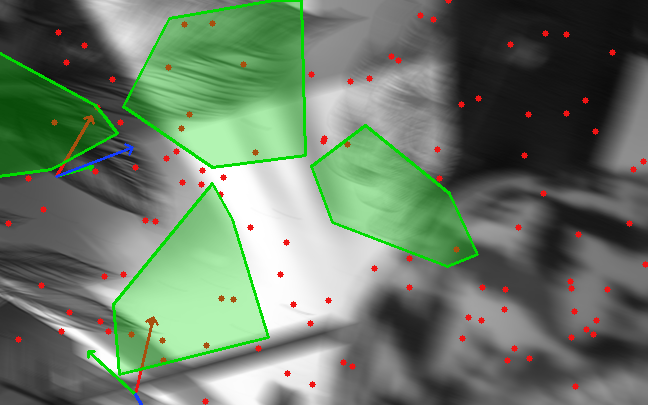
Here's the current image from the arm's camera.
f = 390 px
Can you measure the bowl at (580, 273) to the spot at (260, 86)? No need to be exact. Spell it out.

Two hundred twenty-eight millimetres

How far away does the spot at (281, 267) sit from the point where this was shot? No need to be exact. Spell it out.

Three hundred eighty-seven millimetres

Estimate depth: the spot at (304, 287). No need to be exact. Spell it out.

Four hundred sixteen millimetres

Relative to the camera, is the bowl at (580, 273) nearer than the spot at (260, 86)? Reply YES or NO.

YES

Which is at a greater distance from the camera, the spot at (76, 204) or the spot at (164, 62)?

The spot at (76, 204)

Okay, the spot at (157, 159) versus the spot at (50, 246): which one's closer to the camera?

The spot at (157, 159)

